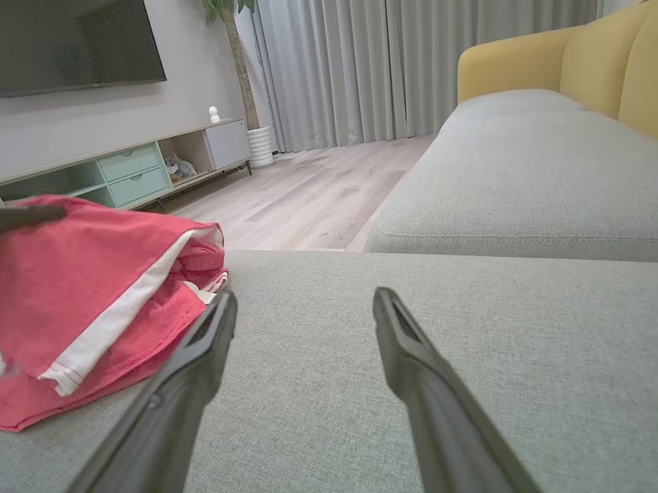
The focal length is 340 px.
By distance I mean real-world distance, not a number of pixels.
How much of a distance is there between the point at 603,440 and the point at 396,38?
3.707 m

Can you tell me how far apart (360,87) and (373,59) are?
0.273 m

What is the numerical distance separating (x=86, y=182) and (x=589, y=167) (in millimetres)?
2316

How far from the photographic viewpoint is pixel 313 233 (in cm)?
155.5

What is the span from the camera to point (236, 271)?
16.49 inches

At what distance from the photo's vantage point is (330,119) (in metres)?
3.768

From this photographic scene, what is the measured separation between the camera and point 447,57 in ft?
10.471

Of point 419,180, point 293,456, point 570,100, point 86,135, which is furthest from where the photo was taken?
point 86,135

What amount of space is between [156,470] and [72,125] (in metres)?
2.639

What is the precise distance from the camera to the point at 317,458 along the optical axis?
176mm

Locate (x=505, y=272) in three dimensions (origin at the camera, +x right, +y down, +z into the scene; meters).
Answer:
(0.162, 0.025, 0.325)

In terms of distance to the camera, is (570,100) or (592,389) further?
(570,100)

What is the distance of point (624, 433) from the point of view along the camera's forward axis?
0.539 feet

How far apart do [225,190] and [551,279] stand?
2.697 m

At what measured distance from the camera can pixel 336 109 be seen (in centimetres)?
370.6

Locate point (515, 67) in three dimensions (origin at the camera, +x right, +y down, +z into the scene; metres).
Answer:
(1.188, -1.145, 2.335)

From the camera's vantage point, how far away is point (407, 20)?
10.422ft

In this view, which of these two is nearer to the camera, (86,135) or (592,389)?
(592,389)

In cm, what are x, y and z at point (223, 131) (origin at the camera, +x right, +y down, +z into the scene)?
(-85.3, -93.1, 275.4)

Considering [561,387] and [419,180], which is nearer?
[561,387]

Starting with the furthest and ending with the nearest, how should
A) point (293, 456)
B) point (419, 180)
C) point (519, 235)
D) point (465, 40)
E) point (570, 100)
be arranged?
point (465, 40), point (570, 100), point (419, 180), point (519, 235), point (293, 456)

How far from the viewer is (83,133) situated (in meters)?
2.086

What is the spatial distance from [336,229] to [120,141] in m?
1.817
